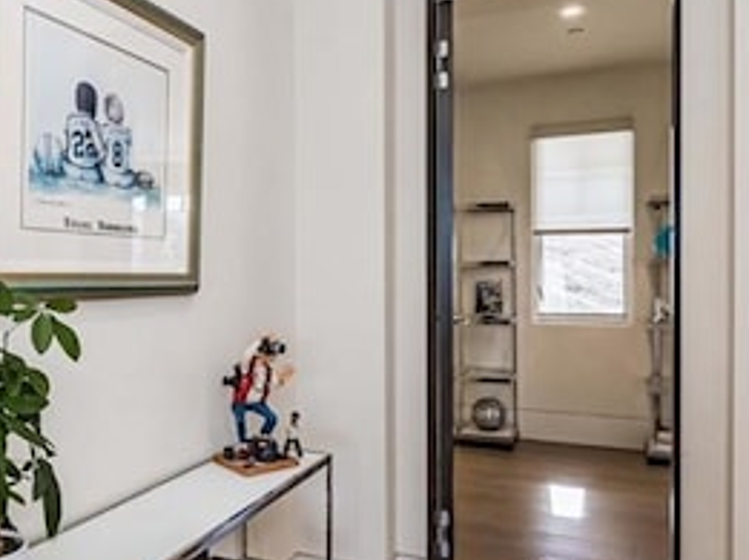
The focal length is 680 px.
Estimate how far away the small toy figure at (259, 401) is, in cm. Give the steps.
Edges: (254, 341), (276, 443)
Real size: about 30.5 cm
Apparent size = sqrt((276 - 254)^2 + (443 - 341)^2) = 104 px
Depth = focal length * real size / apparent size = 680 * 30.5 / 104 = 199.4 cm
